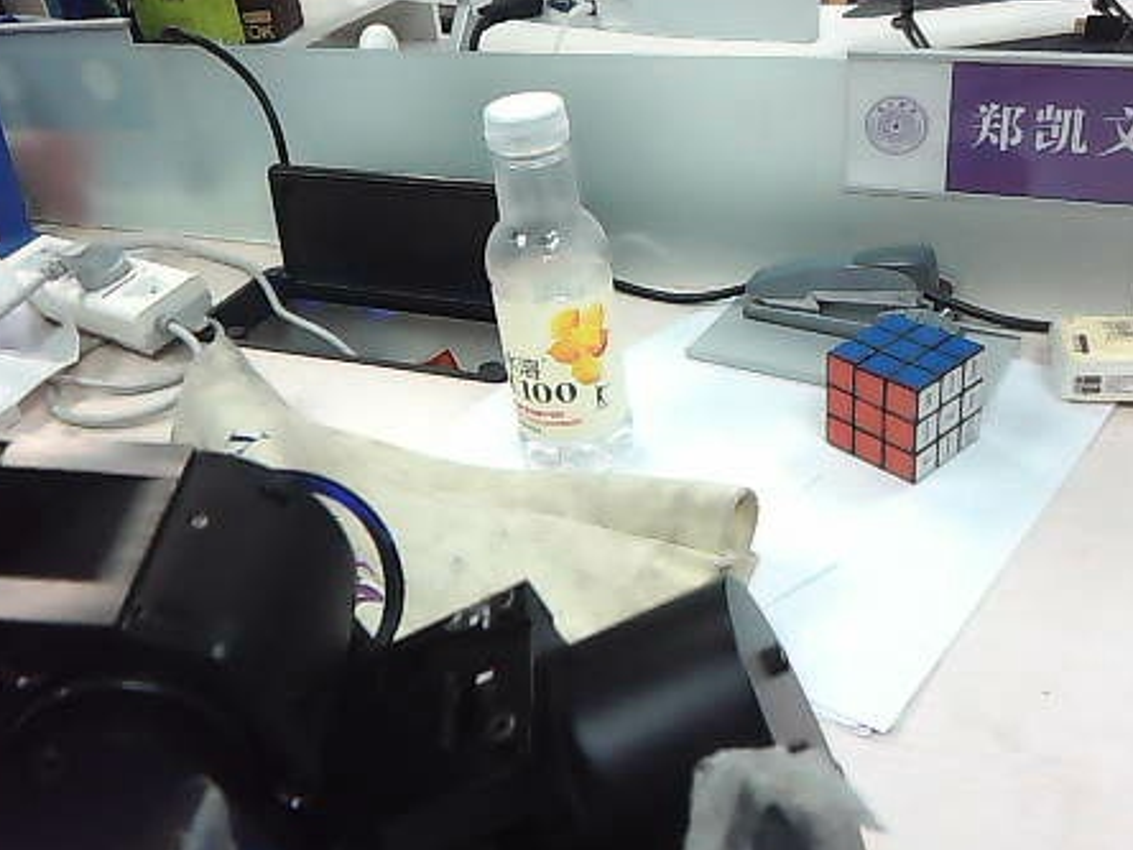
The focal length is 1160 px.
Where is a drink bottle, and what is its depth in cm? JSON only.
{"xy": [549, 282], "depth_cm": 58.2}
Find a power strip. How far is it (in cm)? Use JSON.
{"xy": [141, 297], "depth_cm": 79.1}
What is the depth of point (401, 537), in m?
0.54
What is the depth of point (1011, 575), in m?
0.53
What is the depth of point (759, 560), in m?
0.56
